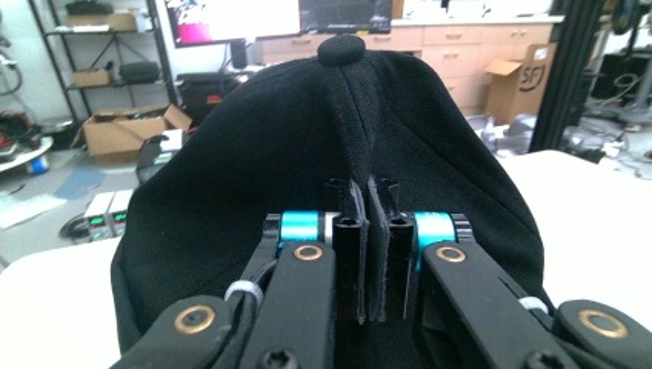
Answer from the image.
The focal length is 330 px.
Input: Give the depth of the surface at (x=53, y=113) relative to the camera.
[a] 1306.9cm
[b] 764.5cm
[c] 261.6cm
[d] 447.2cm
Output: c
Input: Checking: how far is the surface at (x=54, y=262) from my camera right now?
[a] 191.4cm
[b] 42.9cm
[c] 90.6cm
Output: b
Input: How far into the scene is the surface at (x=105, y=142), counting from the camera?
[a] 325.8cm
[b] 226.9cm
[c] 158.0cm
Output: b
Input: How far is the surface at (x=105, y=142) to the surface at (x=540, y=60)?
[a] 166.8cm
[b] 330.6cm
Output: b
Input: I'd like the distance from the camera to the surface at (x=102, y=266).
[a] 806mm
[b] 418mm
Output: b
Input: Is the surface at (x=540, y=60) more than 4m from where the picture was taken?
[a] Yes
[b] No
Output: b
